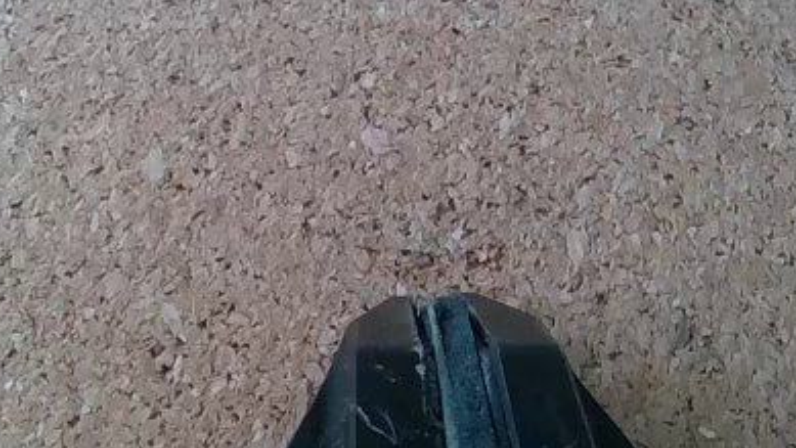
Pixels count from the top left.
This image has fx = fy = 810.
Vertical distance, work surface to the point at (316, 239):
0.0 cm
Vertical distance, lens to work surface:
10.2 cm
